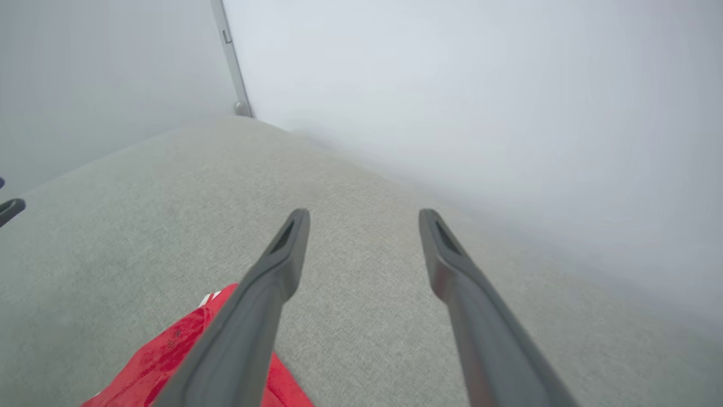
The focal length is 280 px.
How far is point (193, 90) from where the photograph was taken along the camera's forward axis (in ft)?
2.824

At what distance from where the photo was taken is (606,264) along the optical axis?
0.440 m

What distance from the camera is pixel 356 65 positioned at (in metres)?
0.597

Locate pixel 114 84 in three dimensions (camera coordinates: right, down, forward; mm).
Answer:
(-649, -305, 709)

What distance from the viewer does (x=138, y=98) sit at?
0.763m

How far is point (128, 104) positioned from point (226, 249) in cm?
72.3

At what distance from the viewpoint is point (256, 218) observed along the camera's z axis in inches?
14.43

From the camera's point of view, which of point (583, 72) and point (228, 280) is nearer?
point (228, 280)

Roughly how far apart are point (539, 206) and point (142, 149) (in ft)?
2.416

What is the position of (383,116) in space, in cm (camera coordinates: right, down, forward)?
(5.2, -18.4, 61.3)

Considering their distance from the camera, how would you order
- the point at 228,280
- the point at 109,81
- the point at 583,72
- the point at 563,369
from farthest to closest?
1. the point at 109,81
2. the point at 583,72
3. the point at 228,280
4. the point at 563,369

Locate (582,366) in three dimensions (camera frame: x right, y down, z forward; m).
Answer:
(0.195, 0.146, 0.233)

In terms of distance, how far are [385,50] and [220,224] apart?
0.431 m

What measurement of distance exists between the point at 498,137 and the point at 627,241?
24.9 cm

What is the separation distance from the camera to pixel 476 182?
1.744ft

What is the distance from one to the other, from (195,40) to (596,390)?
43.26 inches

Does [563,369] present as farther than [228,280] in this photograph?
No

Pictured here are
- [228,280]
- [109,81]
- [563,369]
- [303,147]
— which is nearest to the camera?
[563,369]

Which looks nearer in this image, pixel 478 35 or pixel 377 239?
pixel 377 239

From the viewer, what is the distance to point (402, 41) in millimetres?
501

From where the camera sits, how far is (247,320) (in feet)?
0.213

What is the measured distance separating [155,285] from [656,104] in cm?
61.4

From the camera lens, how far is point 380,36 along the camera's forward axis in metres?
0.526
